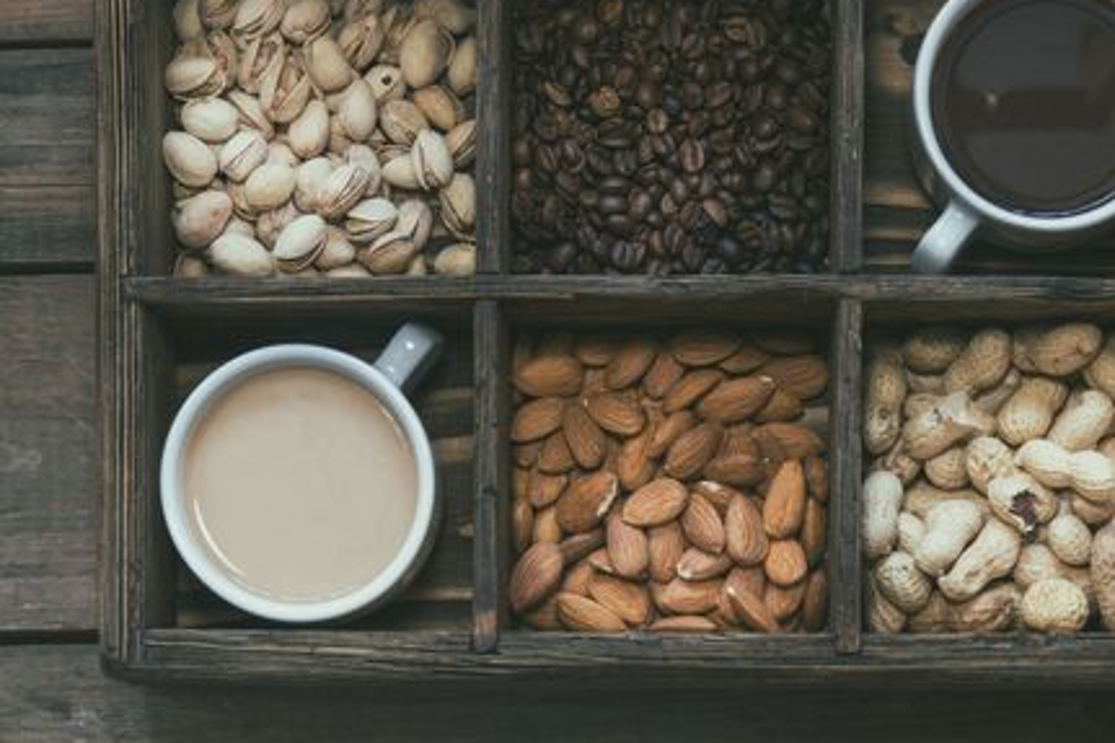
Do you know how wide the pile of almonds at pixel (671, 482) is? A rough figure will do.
10 centimeters
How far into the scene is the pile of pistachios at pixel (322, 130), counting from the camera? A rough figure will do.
97 centimeters or so.
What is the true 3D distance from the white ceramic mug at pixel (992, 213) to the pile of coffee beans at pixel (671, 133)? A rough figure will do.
Looks like 11 centimeters.
